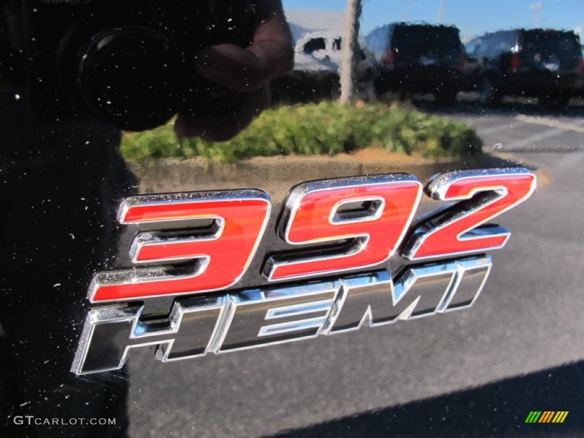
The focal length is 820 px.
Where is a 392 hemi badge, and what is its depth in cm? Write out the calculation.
Pixel: (320, 252)
Edges: (89, 312), (534, 189)
Size in pixels = √((534 − 89)² + (312 − 189)²) = 462 px
Actual size ≈ 13.7 cm
Distance from the camera = focal length × actual size ÷ size in pixels = 820 × 13.7 ÷ 462 = 24.3 cm
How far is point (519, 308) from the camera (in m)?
0.29
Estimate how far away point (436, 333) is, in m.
0.28
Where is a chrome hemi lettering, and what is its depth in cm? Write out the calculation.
Pixel: (278, 315)
Edges: (77, 349), (486, 280)
Size in pixels = √((486 − 77)² + (349 − 280)²) = 415 px
Actual size ≈ 12.5 cm
Distance from the camera = focal length × actual size ÷ size in pixels = 820 × 12.5 ÷ 415 = 24.7 cm
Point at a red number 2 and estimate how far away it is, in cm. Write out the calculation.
Pixel: (468, 212)
Edges: (404, 256), (528, 170)
Size in pixels = √((528 − 404)² + (256 − 170)²) = 151 px
Actual size ≈ 4.8 cm
Distance from the camera = focal length × actual size ÷ size in pixels = 820 × 4.8 ÷ 151 = 26.1 cm
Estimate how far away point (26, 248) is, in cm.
22.2
